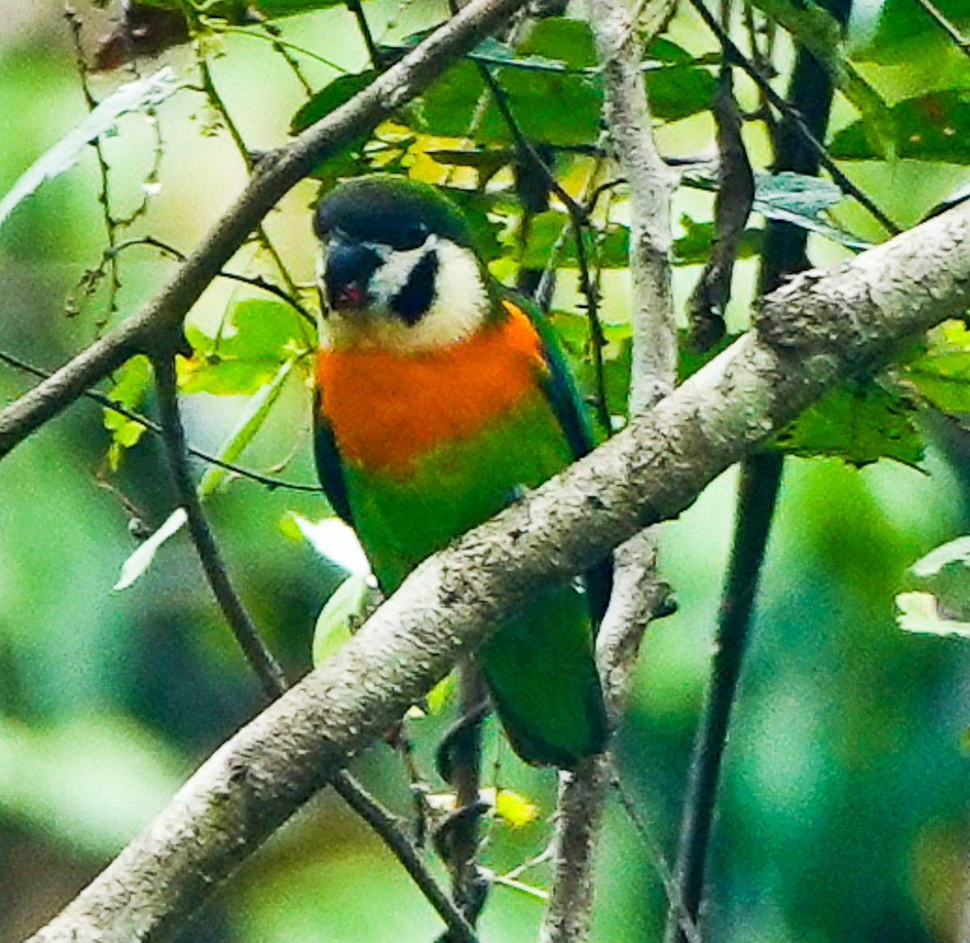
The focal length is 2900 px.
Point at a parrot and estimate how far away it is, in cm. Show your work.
Position in the image: (449, 435)
Endpoints: (357, 178), (571, 764)
Apparent span = √((571 - 357)² + (764 - 178)²) = 624 px
Actual span ≈ 16.5 cm
Distance = focal length · actual span / apparent span = 2900 · 16.5 / 624 = 76.7 cm
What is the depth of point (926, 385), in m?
0.705
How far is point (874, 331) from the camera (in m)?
0.573
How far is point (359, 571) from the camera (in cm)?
75.4
